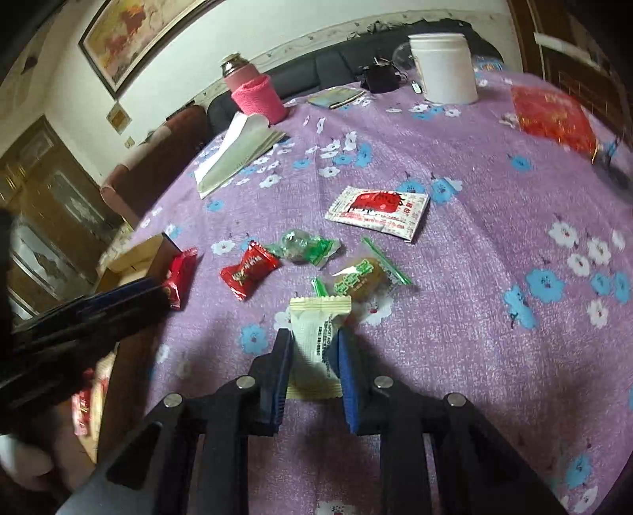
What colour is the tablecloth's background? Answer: Purple
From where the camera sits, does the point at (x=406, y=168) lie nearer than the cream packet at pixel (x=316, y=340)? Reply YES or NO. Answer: NO
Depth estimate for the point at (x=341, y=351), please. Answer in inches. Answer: 4.0 inches
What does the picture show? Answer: A gripper reaches for a small cream packet among other wrapped sweets on a flowery tablecloth.
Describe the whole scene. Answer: Several wrapped sweets or snacks lie on a table covered with a floral cloth, with a gripper's dark jaws around a cream packet in front. An open cardboard box sits at the left edge, and a white tub, a pink cup and papers are further back. Behind the table are dark seating, a framed picture on the wall and a wooden door.
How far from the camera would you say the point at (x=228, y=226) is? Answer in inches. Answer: 9.7 inches
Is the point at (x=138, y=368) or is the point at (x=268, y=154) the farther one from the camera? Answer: the point at (x=268, y=154)
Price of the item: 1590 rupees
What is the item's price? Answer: 1590 rupees
